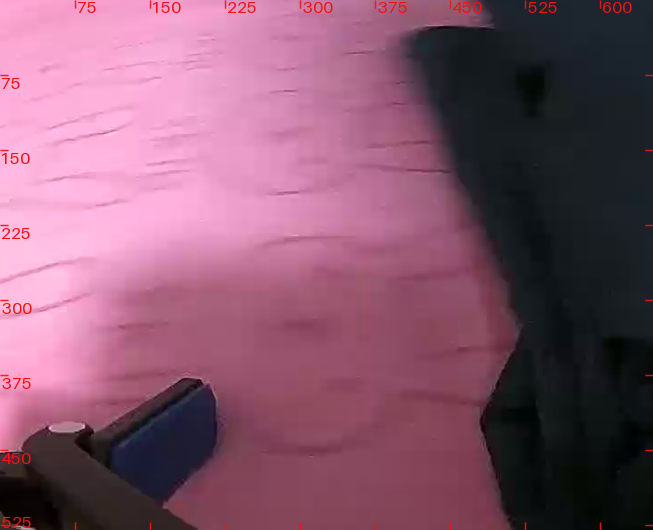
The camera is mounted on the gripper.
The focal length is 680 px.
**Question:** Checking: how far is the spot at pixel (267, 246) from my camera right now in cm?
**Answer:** 21.5 cm.

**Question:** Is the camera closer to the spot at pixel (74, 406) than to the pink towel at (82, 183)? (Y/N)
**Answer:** Y.

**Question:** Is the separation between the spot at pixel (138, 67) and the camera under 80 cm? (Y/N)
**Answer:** Y.

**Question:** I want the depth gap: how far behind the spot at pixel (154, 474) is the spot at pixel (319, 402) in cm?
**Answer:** 5.5 cm.

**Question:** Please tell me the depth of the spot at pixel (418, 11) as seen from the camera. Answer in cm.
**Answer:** 36.3 cm.

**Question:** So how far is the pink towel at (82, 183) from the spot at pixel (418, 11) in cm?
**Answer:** 21.6 cm.

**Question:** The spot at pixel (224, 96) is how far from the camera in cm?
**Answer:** 29.3 cm.

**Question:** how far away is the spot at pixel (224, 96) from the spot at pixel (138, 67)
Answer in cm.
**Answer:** 6.5 cm.

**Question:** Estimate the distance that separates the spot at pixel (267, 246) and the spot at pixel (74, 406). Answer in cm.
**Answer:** 7.9 cm.

